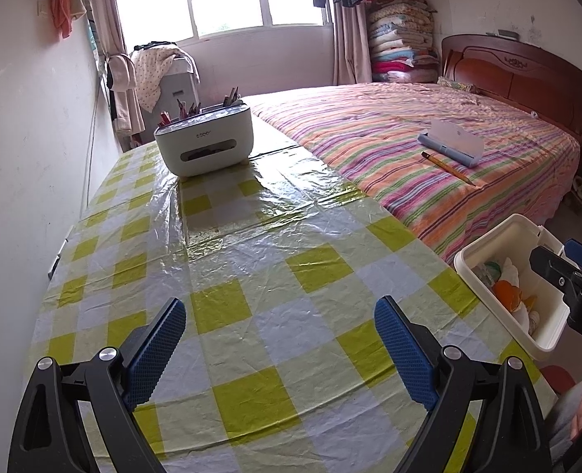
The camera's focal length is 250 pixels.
Q: Estimate how far from the lens the point at x=139, y=269 is.
A: About 29.9cm.
Q: Say how much deeper the point at x=96, y=100 sits than the point at x=304, y=177.
A: About 50.7cm.
Q: Estimate the true distance between the point at x=349, y=42 and the point at x=349, y=177.
A: About 267.9cm.
Q: What's the spatial distance between the point at x=366, y=48 and the point at x=469, y=93?
A: About 131.0cm.
